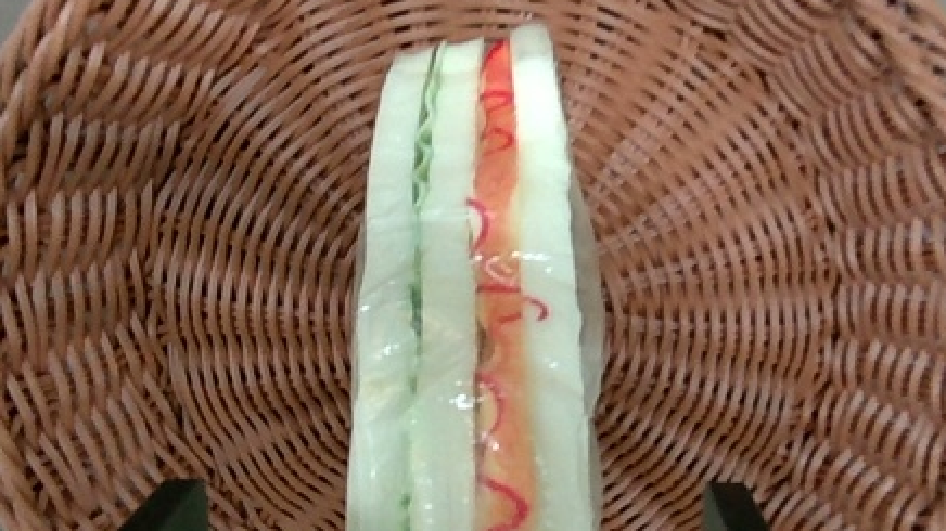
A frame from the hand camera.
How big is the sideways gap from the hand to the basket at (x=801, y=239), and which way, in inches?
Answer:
3.9 in to the right
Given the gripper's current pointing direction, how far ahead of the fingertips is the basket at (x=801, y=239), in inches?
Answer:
4.1 in
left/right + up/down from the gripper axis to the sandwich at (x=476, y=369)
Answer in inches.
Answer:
0.1 in to the right and 0.9 in up
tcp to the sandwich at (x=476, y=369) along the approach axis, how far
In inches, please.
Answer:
0.4 in
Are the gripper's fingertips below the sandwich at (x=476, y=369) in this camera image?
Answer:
yes
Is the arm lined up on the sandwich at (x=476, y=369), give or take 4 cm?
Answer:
yes
